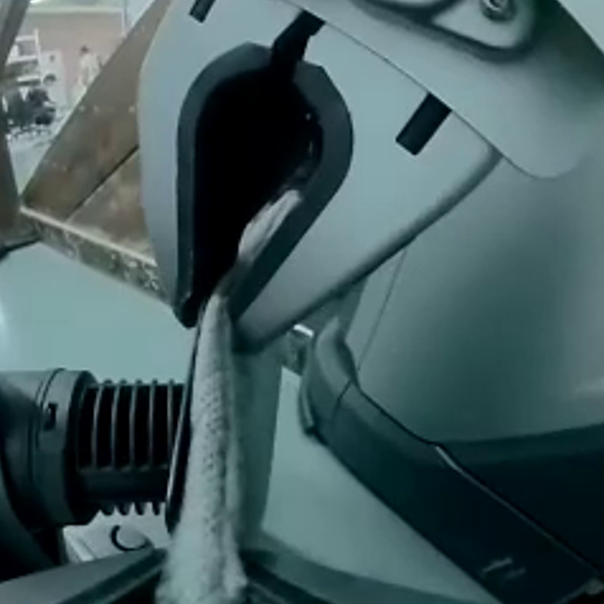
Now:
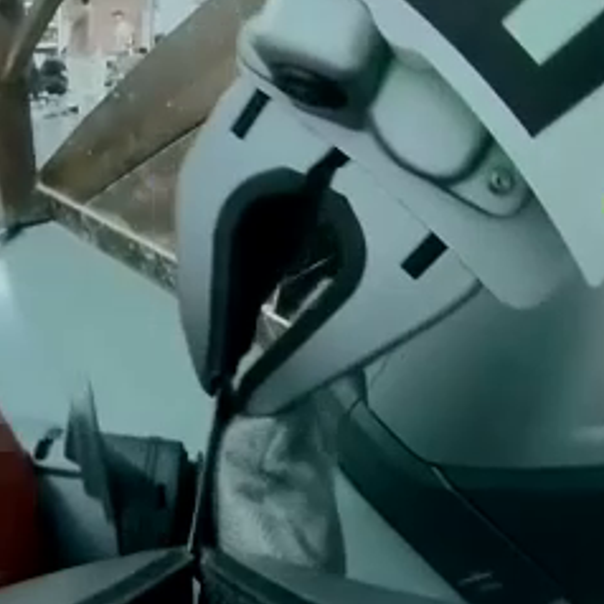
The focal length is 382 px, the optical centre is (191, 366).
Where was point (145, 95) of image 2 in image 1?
[109, 104]
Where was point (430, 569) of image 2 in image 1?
[446, 562]
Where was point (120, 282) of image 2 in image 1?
[106, 293]
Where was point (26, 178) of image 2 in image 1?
[9, 204]
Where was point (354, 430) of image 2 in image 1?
[350, 418]
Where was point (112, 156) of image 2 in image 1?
[86, 169]
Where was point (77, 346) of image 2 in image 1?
[62, 360]
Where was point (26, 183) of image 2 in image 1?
[10, 209]
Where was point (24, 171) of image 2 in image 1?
[5, 197]
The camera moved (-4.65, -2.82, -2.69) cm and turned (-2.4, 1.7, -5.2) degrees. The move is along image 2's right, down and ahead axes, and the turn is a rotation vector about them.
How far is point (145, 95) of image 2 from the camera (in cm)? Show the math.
Same point in image 1: (109, 104)
Lens distortion: too large to triangulate
Depth ≈ 72.0 cm
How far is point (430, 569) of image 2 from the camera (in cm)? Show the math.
Same point in image 1: (446, 562)
Lens distortion: too large to triangulate
Depth ≈ 48.3 cm
